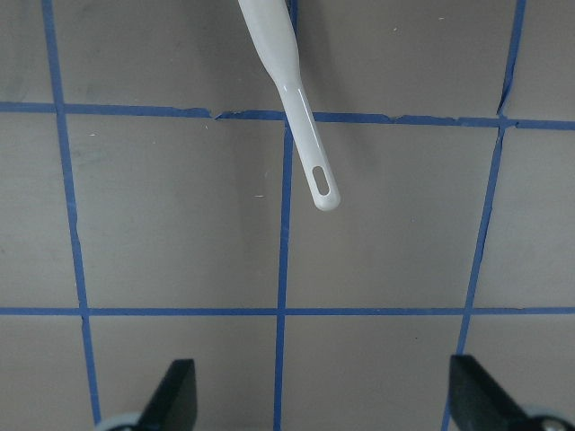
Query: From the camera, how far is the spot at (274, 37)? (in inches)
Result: approx. 14.5 in
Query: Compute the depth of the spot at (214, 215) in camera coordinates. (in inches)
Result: approx. 18.7 in
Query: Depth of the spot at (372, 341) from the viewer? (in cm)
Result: approx. 54.0 cm
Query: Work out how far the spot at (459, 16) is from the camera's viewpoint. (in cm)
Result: approx. 42.5 cm
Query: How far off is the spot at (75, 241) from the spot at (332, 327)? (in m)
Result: approx. 0.325 m
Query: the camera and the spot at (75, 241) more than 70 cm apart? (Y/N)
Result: N
